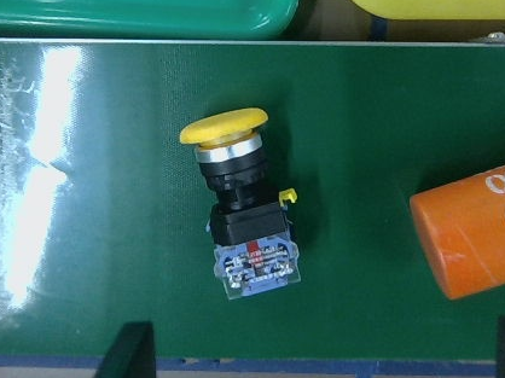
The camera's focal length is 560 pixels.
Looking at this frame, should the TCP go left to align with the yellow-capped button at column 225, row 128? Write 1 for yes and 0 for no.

1

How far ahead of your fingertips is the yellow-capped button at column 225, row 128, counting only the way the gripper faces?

Around 2.9 in to go.

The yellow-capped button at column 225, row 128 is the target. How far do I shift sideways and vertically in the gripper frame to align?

Shift 1.4 in left and 2.0 in up.

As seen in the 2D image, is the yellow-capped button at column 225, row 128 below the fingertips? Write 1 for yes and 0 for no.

0.

